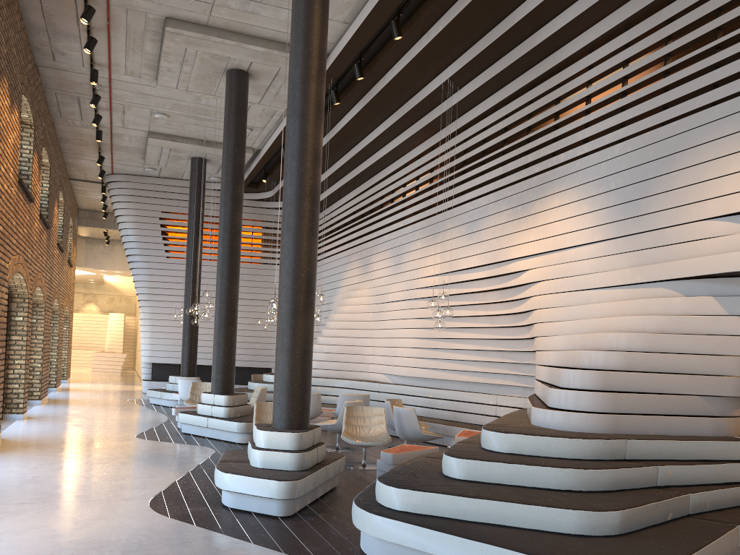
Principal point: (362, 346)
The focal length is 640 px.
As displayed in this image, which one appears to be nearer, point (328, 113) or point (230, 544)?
point (230, 544)

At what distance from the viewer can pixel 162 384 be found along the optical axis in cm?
1849

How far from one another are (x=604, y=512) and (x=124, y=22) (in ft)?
30.3

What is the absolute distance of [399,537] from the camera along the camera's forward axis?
4.33 metres

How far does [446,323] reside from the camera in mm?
10898

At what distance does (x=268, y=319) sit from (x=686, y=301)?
1228 cm

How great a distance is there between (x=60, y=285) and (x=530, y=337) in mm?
13714

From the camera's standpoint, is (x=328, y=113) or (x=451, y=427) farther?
(x=328, y=113)

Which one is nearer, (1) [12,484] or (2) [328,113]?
(1) [12,484]

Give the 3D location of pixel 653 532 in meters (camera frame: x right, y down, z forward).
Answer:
(1.97, 1.26, 4.32)

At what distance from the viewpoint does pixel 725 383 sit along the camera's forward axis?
5568 millimetres

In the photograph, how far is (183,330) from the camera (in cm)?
1537

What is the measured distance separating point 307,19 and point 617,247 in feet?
13.1

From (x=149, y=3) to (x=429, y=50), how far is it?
392 cm

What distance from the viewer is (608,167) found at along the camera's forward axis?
7.12 metres

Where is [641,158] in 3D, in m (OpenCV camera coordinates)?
(2.92, -1.97, 6.68)

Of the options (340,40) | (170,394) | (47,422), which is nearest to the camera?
(340,40)

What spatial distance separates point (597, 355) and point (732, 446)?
131 cm

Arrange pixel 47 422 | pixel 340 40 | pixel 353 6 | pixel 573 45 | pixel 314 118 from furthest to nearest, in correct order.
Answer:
pixel 47 422, pixel 340 40, pixel 353 6, pixel 573 45, pixel 314 118

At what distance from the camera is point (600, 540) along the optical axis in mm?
4045

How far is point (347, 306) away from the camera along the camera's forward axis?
14.2m

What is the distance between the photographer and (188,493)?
6.44 metres

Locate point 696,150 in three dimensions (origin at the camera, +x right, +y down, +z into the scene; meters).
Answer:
(3.16, -1.85, 6.04)
